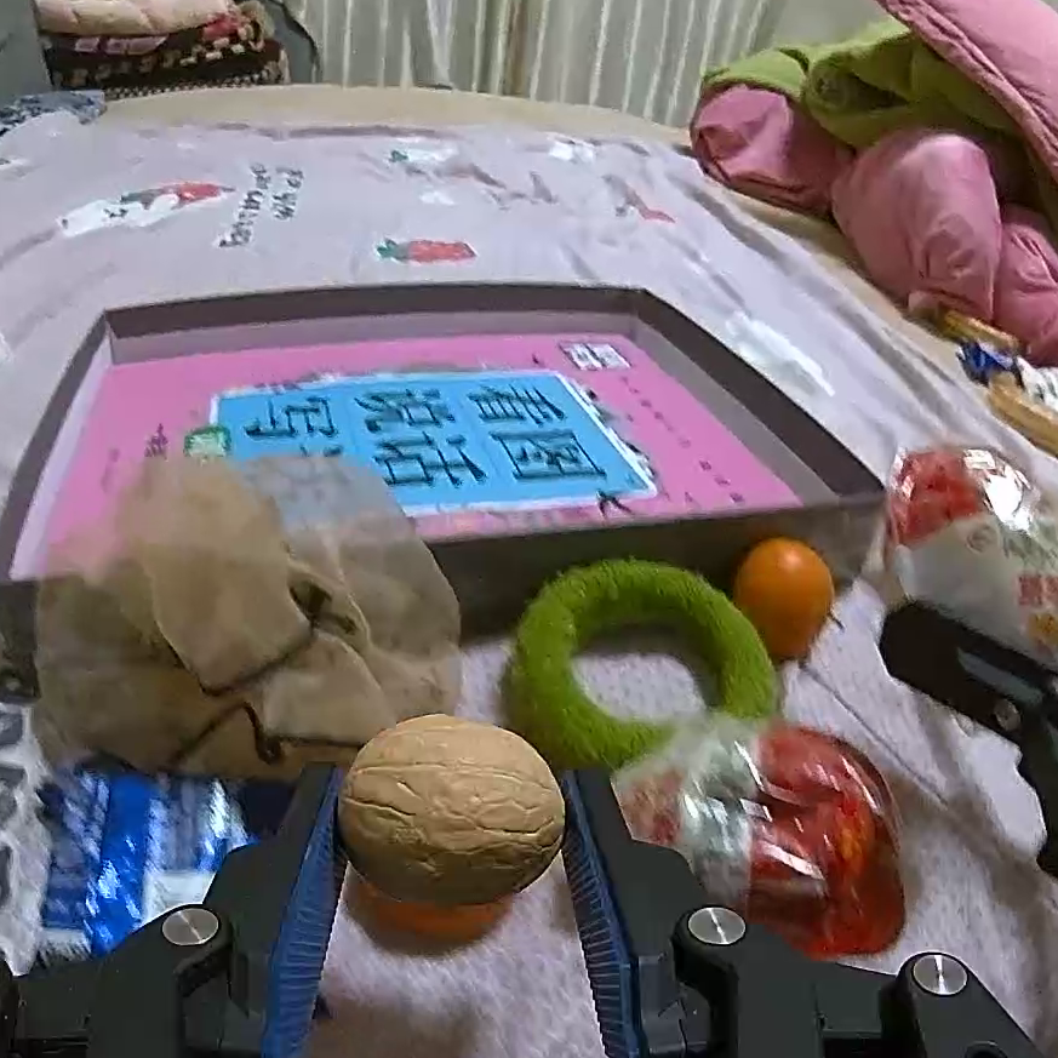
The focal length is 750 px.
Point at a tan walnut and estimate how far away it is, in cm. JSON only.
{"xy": [453, 807], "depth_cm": 9.9}
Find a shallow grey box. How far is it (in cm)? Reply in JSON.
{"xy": [656, 553], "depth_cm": 22.3}
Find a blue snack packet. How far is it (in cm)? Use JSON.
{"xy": [136, 850], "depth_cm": 14.0}
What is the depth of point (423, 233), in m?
0.54
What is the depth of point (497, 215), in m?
0.60
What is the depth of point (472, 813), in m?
0.10
